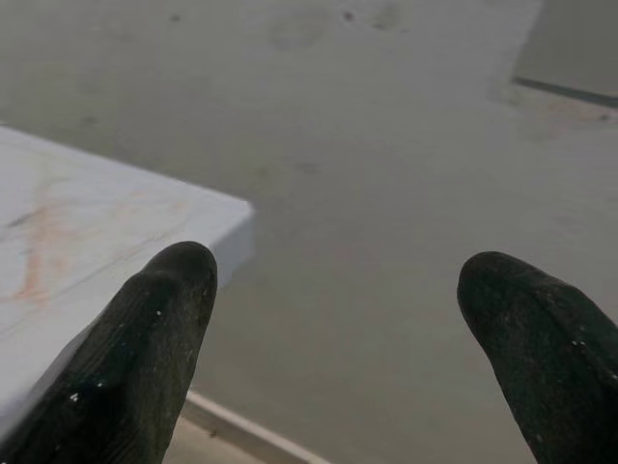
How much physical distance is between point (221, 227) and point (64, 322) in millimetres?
108

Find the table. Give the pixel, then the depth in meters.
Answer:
[86, 242], 0.236 meters

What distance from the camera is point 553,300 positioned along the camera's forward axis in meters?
0.07

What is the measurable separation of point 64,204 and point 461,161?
1.201 feet

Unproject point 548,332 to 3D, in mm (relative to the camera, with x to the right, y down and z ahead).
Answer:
(42, 17, 68)

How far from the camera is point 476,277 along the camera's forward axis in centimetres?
9.6

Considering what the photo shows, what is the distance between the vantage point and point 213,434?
83.2 centimetres

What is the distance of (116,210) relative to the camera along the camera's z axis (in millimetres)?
272

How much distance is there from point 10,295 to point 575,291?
0.762 feet

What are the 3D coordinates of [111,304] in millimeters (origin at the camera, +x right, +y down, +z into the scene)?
(-36, 13, 70)

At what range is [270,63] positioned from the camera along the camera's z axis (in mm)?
441

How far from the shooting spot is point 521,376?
0.247ft

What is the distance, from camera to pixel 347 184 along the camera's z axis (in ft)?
1.52

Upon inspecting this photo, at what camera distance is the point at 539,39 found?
350 millimetres

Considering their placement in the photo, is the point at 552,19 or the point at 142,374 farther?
the point at 552,19

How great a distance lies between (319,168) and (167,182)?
0.20 metres

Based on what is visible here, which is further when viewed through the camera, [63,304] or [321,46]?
[321,46]
